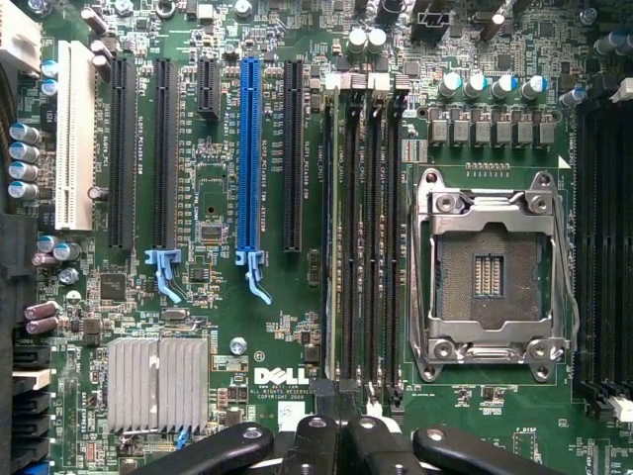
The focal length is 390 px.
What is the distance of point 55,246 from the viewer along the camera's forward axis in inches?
7.14

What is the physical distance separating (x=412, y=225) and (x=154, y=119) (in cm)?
13.6

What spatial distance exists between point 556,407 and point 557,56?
0.175m

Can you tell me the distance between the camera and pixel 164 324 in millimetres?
189

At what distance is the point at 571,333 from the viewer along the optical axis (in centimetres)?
18.9

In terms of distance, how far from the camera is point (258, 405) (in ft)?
0.622

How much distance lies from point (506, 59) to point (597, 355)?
153 mm

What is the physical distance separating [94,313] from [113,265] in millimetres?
25

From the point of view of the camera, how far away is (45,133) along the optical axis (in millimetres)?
189

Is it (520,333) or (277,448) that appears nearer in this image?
(277,448)

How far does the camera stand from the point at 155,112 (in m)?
0.187

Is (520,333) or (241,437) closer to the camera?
(241,437)

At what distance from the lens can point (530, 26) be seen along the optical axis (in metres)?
0.193

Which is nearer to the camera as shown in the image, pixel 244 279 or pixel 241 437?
pixel 241 437

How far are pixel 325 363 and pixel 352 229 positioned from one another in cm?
6.6

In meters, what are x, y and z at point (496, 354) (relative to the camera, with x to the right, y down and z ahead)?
(0.087, 0.054, 0.186)

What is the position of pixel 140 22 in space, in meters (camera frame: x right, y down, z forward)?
(-0.086, -0.108, 0.189)

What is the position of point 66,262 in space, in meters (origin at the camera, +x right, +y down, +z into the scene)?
(-0.122, 0.010, 0.189)

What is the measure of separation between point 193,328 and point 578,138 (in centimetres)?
21.1

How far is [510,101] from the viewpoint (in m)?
0.192

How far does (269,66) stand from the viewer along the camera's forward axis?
19.1cm
